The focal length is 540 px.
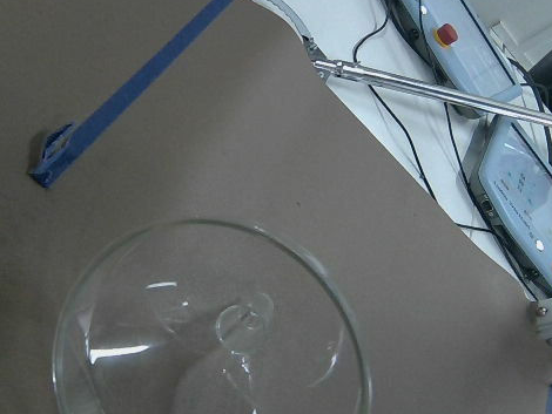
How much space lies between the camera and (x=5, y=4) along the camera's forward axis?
0.258m

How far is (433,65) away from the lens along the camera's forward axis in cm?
74.5

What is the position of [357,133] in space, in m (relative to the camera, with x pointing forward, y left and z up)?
(0.420, -0.062, 0.057)

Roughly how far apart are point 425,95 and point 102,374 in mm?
578

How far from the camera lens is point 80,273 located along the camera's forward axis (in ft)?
0.771

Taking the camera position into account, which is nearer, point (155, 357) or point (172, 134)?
point (155, 357)

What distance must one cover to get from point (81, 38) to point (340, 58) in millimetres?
431

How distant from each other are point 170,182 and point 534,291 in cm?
62.0

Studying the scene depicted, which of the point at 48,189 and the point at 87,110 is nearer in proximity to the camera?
the point at 48,189

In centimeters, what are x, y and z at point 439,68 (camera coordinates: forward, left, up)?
(78.4, -23.3, 19.8)

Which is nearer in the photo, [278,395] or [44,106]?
[44,106]

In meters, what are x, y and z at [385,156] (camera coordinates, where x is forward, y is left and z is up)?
(0.433, -0.086, 0.040)

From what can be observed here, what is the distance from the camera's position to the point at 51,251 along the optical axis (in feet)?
0.753

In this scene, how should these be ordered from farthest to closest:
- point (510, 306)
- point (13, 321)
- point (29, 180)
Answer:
point (510, 306) > point (29, 180) > point (13, 321)

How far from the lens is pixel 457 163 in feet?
2.474

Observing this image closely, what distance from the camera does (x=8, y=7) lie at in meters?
0.258

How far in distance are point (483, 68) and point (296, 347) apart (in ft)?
2.338

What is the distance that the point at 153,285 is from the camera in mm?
256

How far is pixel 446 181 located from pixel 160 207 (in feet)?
1.707

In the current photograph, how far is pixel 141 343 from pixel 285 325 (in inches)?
3.46

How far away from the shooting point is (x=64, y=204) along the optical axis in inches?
9.49

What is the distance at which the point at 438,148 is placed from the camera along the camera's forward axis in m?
0.733

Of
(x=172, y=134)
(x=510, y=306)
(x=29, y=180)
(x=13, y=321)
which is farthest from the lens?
(x=510, y=306)
